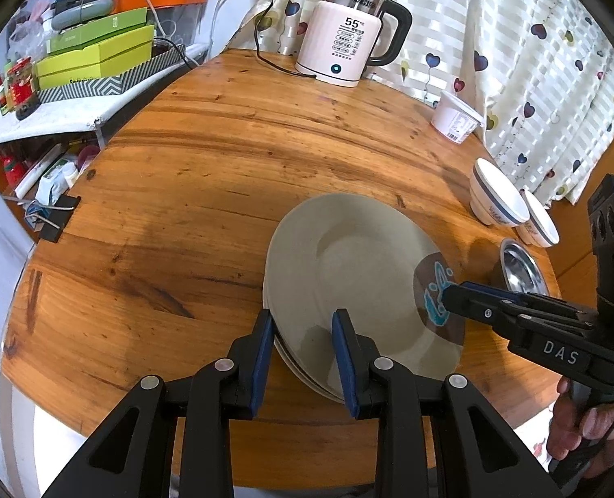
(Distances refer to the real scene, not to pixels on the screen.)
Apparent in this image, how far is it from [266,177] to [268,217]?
49 millimetres

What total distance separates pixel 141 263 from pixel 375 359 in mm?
158

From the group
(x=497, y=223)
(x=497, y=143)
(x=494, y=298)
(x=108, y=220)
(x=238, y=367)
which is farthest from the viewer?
(x=497, y=143)

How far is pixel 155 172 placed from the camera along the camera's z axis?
19.2 centimetres

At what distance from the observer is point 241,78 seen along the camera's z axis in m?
0.34

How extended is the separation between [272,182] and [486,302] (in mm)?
196

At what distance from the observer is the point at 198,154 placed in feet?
0.71

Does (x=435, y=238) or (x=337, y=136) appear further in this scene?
(x=337, y=136)

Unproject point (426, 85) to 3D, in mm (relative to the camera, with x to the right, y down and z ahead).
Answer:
(362, -496, 571)

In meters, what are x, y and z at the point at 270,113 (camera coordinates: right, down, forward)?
(-0.047, -0.179, 0.292)

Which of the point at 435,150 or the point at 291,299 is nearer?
the point at 291,299

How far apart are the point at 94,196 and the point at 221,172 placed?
0.415 ft

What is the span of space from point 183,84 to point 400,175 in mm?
358

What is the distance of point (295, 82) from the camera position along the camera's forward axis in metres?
0.38

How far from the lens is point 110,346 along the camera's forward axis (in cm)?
11.2

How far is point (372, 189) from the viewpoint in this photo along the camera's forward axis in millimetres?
254

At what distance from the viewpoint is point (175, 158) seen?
208mm

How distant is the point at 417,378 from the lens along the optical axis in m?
0.07

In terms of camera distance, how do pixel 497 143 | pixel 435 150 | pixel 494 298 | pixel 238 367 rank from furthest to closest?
1. pixel 497 143
2. pixel 435 150
3. pixel 494 298
4. pixel 238 367

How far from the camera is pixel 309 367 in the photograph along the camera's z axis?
108 mm

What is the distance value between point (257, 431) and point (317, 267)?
10.6cm

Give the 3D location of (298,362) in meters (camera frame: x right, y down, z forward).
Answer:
(-0.004, 0.053, 0.109)

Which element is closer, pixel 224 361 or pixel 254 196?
pixel 224 361
